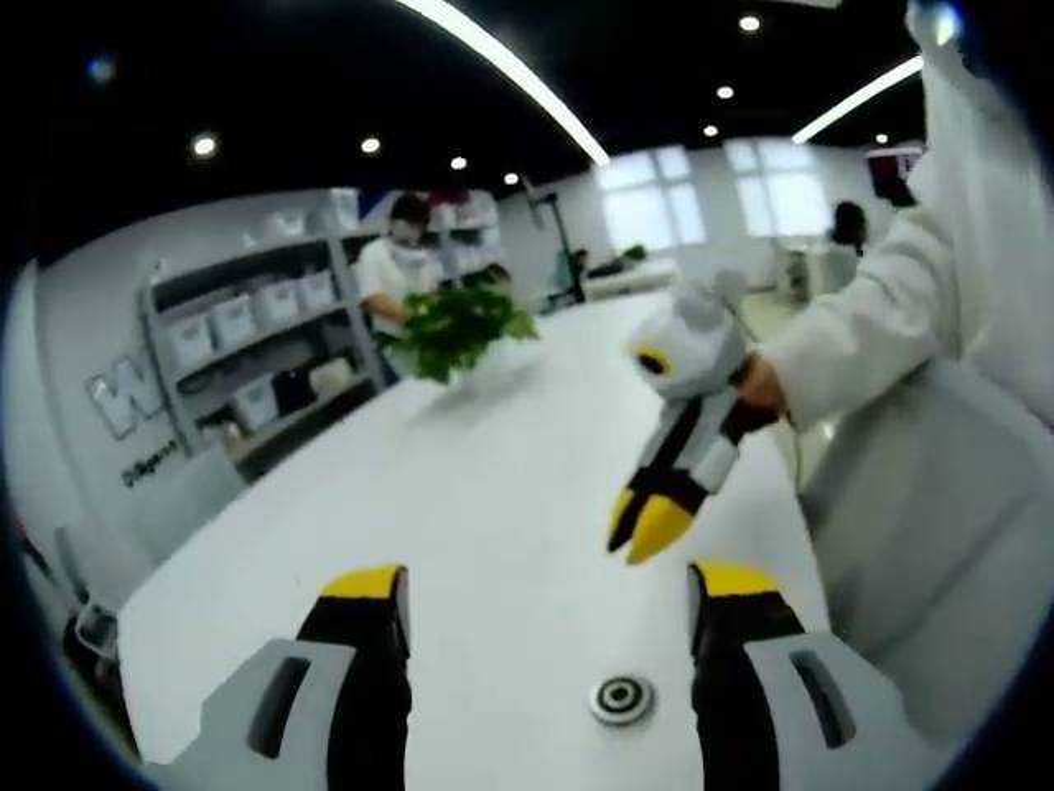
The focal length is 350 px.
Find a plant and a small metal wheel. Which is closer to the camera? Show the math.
Plant: at (452, 325), depth ≈ 76.3 cm
Small metal wheel: at (623, 699), depth ≈ 16.3 cm
Compare the depths: 16.3 < 76.3
Closer to the camera: small metal wheel
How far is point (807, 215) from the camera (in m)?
3.28
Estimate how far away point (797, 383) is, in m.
0.21
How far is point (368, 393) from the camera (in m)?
2.77
